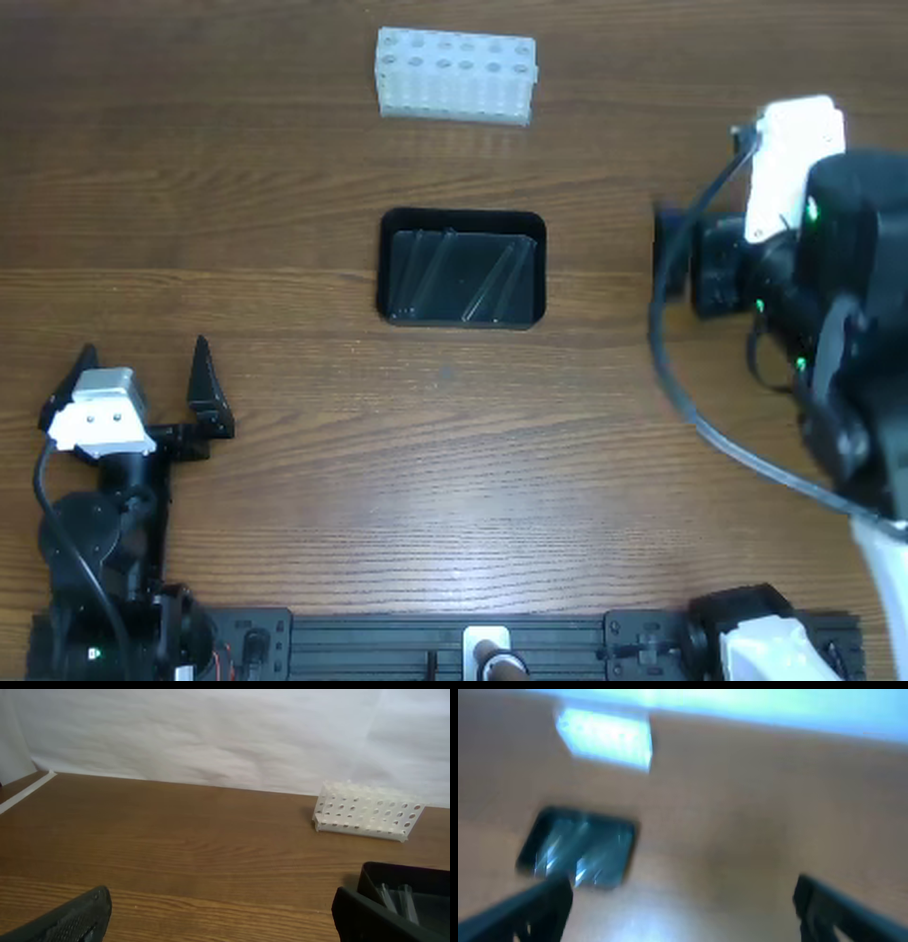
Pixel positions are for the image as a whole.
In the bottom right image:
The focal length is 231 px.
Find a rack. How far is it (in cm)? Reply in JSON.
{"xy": [604, 738], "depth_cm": 44.7}
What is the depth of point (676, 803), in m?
0.49
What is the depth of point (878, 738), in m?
0.55
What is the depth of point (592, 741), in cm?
45.5
